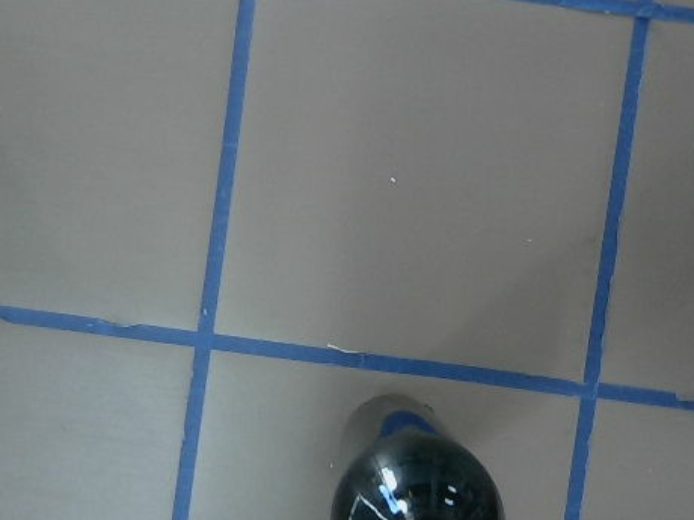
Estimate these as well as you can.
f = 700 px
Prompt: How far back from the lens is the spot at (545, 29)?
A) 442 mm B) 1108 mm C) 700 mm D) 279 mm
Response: A

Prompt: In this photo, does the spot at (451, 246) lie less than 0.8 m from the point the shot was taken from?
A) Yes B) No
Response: A

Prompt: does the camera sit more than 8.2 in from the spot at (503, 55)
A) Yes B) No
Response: A

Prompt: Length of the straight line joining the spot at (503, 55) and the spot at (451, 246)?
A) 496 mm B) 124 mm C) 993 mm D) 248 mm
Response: B

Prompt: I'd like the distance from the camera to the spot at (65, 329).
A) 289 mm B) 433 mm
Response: B

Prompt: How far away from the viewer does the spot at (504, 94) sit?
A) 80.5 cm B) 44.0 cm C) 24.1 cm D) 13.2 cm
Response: B

